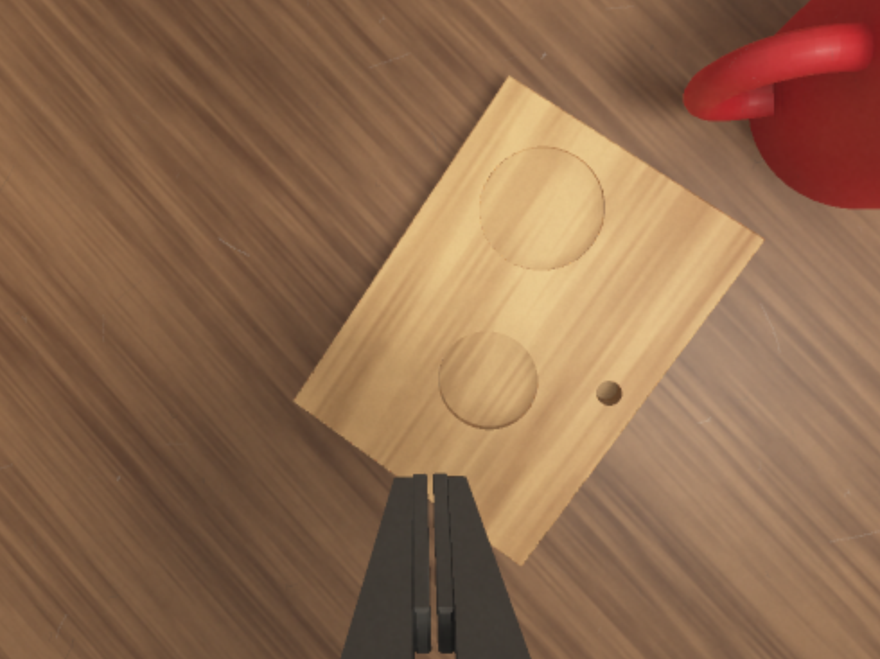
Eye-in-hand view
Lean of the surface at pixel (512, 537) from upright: 90°
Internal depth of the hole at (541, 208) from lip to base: 0.3 cm
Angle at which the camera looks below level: 81°
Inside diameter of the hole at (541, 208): 4.0 cm
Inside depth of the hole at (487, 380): 0.4 cm
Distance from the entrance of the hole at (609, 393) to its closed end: 0.9 cm
